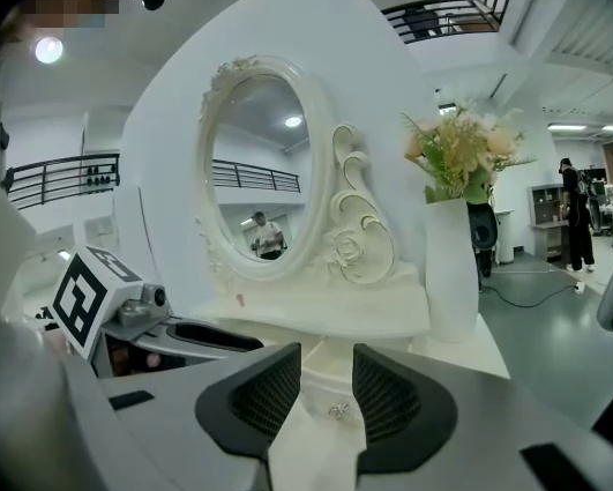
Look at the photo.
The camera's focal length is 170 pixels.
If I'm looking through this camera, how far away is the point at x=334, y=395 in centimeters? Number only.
15.7
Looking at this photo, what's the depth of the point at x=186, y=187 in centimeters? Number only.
67.7
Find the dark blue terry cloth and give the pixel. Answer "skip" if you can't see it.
skip
